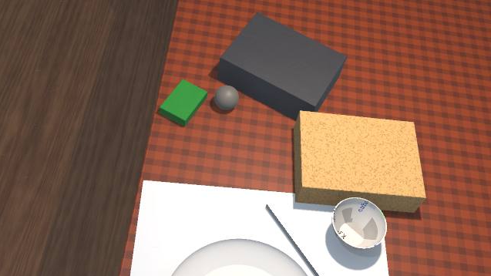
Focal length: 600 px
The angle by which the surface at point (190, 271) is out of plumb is 64 degrees.
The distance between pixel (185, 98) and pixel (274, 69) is 162mm.
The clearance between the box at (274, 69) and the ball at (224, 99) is 20mm.
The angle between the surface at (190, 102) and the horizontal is 0 degrees.
